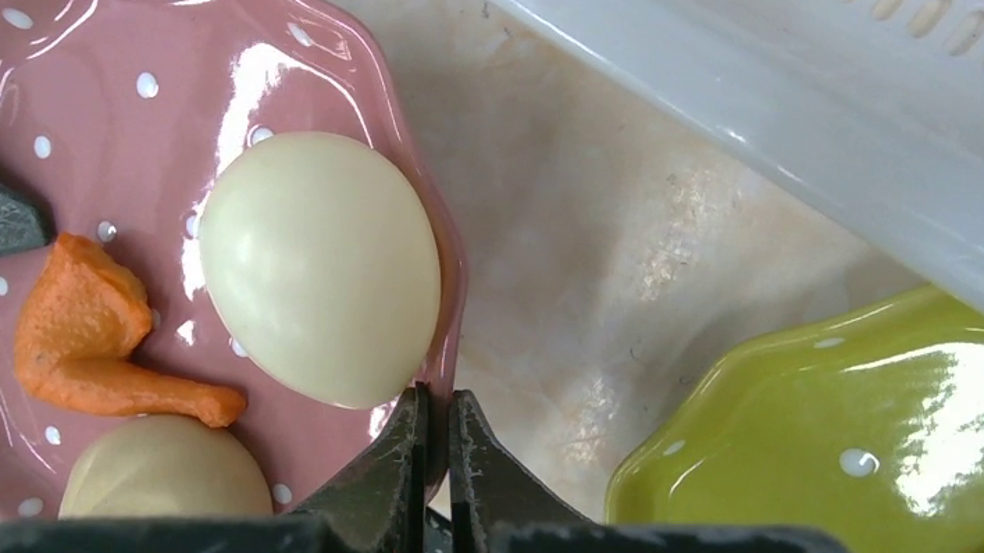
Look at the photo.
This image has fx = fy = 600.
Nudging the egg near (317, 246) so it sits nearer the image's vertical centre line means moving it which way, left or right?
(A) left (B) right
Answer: B
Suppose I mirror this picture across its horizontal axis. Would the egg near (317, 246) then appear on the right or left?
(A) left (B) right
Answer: A
